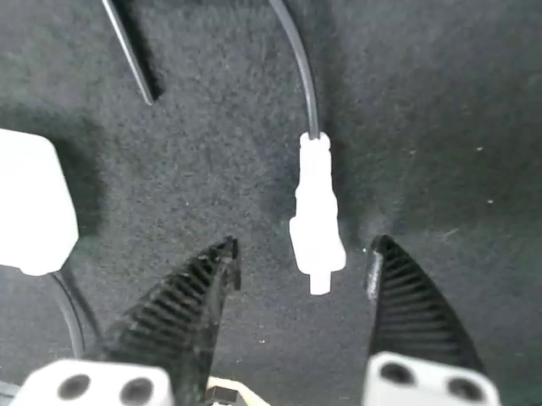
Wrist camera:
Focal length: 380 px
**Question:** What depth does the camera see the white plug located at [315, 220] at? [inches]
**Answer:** 4.6 in from the camera.

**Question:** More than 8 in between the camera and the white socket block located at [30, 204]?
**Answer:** No.

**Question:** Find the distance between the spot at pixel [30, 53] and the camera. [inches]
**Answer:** Maybe 4.1 in.

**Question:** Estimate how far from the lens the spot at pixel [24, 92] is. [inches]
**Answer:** Depth: 4.3 in.

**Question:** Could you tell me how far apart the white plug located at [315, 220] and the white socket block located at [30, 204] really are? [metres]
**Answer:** About 0.088 m apart.

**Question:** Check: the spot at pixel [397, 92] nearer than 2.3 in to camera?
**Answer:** No.

